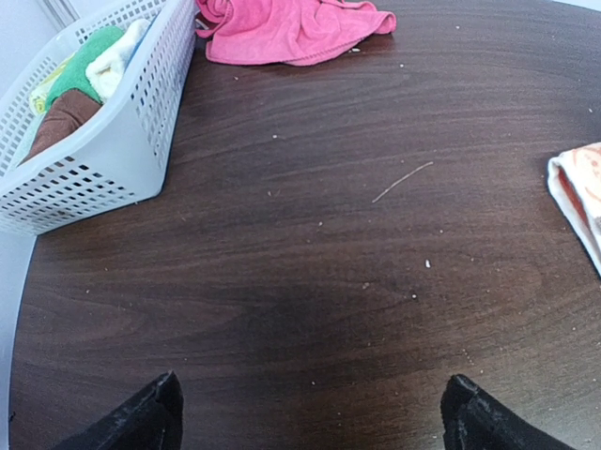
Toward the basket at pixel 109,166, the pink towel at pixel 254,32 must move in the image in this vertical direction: down.
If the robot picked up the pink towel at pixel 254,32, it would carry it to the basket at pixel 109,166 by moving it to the left in the frame.
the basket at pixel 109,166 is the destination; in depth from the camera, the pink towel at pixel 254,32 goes closer
